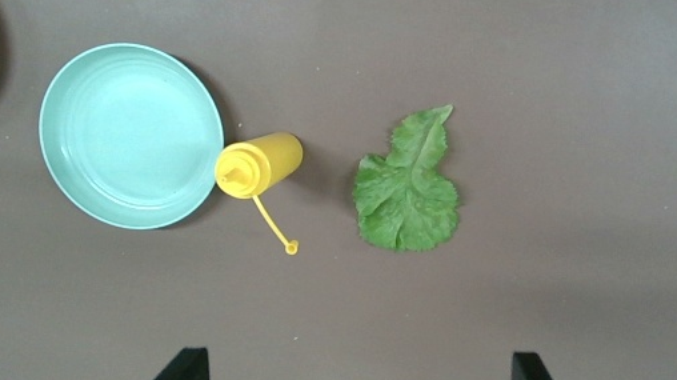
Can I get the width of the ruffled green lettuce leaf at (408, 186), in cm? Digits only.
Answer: 9.7
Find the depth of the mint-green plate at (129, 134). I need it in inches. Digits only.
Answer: 22.2
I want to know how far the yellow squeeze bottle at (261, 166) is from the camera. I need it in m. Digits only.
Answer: 0.424
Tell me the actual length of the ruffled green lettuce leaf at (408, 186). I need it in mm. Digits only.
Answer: 142
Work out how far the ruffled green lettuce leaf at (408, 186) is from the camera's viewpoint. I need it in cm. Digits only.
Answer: 56.1
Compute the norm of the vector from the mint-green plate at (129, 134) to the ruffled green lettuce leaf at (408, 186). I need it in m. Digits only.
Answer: 0.311
